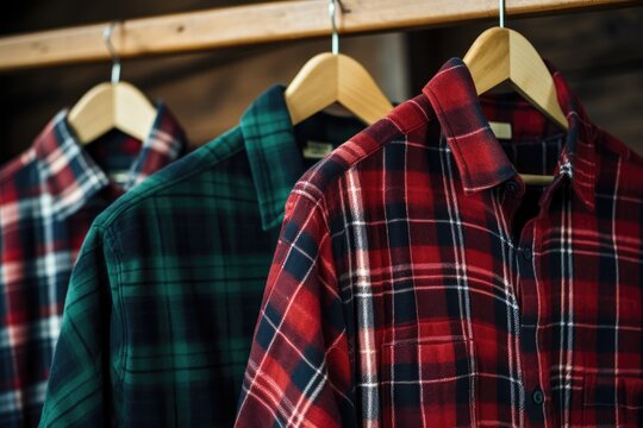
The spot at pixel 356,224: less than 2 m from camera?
Yes.
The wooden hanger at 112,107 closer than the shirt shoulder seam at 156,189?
No.
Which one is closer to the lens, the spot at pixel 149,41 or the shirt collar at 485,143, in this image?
Between the spot at pixel 149,41 and the shirt collar at 485,143, the one that comes first in depth is the shirt collar at 485,143.
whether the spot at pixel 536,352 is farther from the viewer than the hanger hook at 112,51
No.
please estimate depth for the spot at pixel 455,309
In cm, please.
The distance from the camera to the spot at pixel 455,309 is 131.3 cm.
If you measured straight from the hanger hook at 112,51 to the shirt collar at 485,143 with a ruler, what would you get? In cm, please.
From the hanger hook at 112,51 to the shirt collar at 485,143 it is 51.7 cm.
